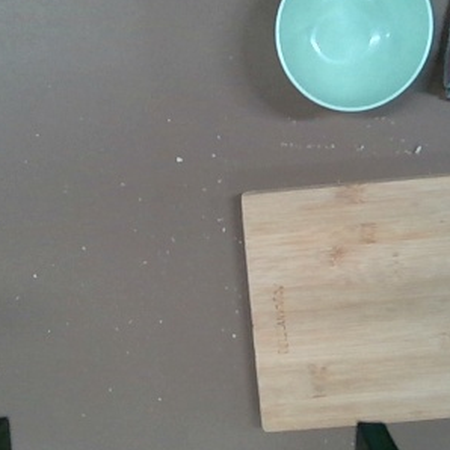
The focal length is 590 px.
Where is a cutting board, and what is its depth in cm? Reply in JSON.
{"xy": [372, 277], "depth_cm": 53.0}
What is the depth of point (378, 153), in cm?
51.7
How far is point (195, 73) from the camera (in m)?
0.50
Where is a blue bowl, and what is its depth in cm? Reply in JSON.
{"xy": [352, 32], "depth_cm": 48.2}
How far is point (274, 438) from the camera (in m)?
0.59
